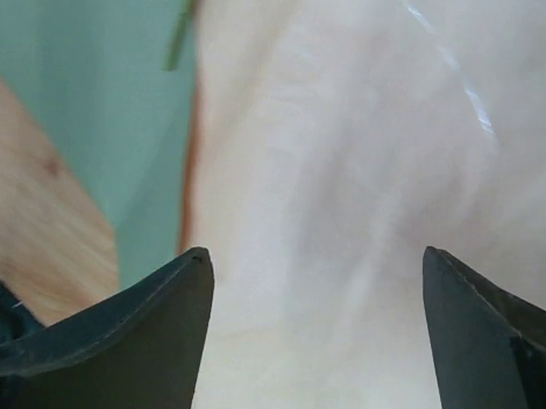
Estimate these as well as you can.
The approach depth from the fingertips to the green paper at x=68, y=21 is about 20.9 cm.
To center on the green paper at x=68, y=21, the arm must translate left.
